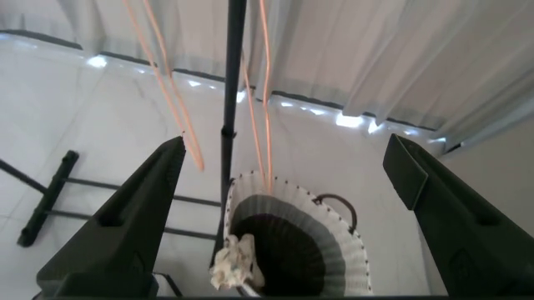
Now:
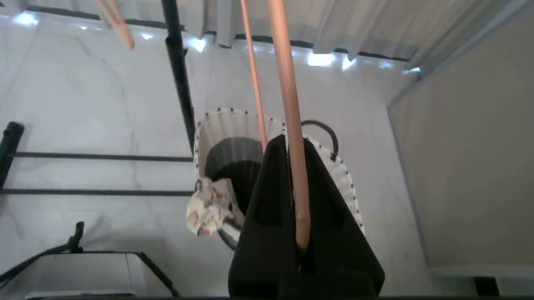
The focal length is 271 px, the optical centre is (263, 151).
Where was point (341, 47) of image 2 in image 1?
[370, 111]
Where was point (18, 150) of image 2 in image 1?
[70, 176]
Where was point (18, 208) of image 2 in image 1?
[61, 229]
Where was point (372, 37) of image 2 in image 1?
[401, 106]
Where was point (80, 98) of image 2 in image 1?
[129, 135]
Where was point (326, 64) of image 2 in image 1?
[354, 126]
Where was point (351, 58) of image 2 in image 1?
[378, 123]
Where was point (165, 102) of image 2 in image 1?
[201, 146]
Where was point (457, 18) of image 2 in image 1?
[485, 99]
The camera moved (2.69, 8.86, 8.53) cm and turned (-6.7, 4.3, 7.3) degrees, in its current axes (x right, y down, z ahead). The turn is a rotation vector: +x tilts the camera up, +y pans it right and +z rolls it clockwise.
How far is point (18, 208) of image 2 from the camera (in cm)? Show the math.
Same point in image 1: (61, 229)
Lens distortion: small
Corrected for the turn = (61, 229) rotated by (6.7, -4.3, -7.3) degrees = (45, 226)
Disparity in x = 45 - 18 = 27 px
Pixels from centre = 45 - 263 = -218 px
Depth = (focal length · move right - pixels from centre · move ahead) / disparity = (271 · 2.69 - (-218) · 8.53) / 27 = (728.99 - (-1859.54)) / 27 = 2588.53 / 27 = 95.9 cm
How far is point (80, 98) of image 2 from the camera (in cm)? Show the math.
Same point in image 1: (129, 135)
Lens distortion: small
Corrected for the turn = (129, 135) rotated by (6.7, -4.3, -7.3) degrees = (98, 121)
Disparity in y = 121 - 98 = 23 px
Pixels from centre = 121 - 151 = -30 px
Depth = (focal length · move down - pixels from centre · move ahead) / disparity = (271 · 8.86 - (-30) · 8.53) / 23 = (2401.06 - (-255.9)) / 23 = 2656.96 / 23 = 115.5 cm
